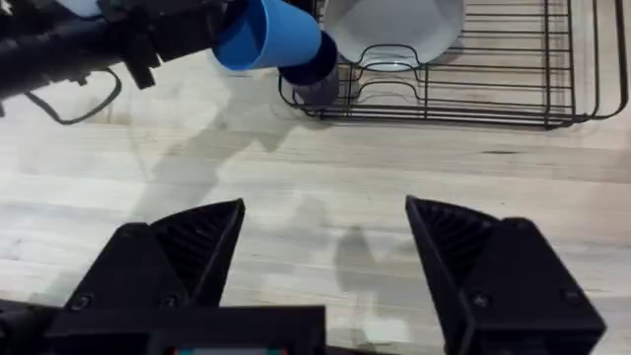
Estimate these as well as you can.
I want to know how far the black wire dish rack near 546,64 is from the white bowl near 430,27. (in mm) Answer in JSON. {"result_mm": 180}
